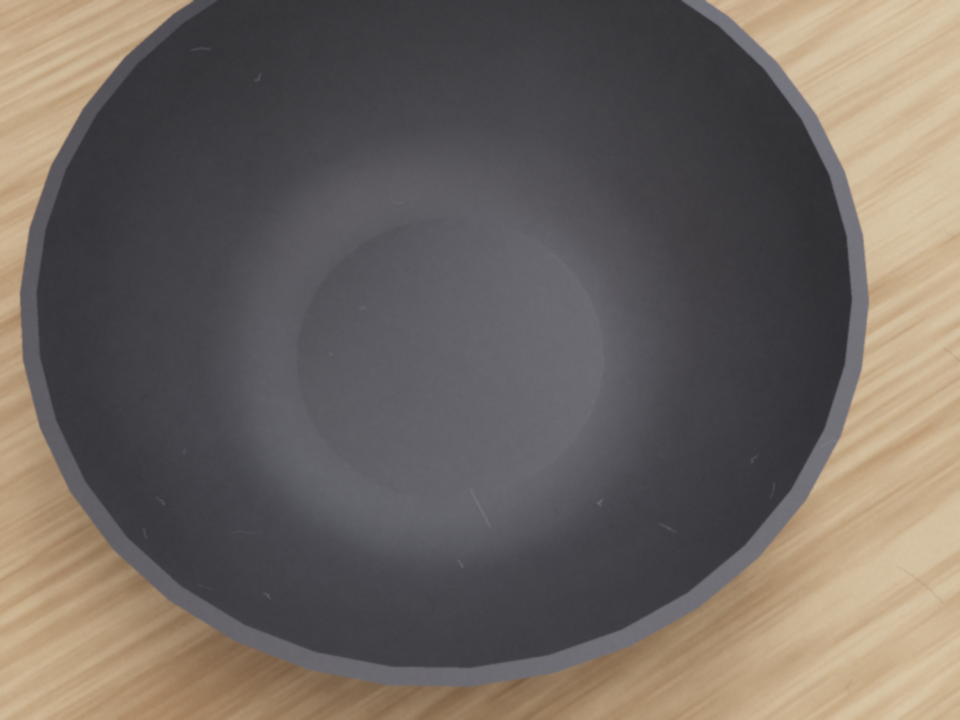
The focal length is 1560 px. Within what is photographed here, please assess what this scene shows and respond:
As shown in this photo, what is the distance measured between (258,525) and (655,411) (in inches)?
3.17

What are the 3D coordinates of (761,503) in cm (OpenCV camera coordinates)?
(4.8, 2.5, 26.9)

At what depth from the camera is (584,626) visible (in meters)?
0.265

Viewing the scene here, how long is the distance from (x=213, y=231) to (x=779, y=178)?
11.3 cm

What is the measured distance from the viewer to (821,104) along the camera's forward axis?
1.126ft

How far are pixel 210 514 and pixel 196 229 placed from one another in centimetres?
6.1

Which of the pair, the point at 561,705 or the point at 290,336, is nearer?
the point at 561,705

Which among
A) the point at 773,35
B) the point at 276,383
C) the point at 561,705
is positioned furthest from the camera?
the point at 773,35

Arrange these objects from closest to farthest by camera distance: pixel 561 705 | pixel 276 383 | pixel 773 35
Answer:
pixel 561 705
pixel 276 383
pixel 773 35

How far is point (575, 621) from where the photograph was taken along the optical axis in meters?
0.269

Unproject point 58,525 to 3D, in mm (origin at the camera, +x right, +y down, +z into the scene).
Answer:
(-83, 33, 308)

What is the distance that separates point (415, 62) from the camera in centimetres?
32.4

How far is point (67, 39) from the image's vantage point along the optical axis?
35.3 cm

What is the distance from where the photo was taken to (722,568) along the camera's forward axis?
0.843ft

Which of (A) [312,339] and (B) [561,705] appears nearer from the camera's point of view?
(B) [561,705]

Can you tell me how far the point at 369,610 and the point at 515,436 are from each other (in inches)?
1.96

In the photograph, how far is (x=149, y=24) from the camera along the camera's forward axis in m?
0.354

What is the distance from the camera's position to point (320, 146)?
32.6 centimetres

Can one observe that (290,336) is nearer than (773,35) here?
Yes

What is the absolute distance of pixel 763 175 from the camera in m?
0.301

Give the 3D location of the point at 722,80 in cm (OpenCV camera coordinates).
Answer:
(4.7, -5.4, 30.4)

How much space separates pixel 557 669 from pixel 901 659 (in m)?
0.081

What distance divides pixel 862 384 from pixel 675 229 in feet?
0.162
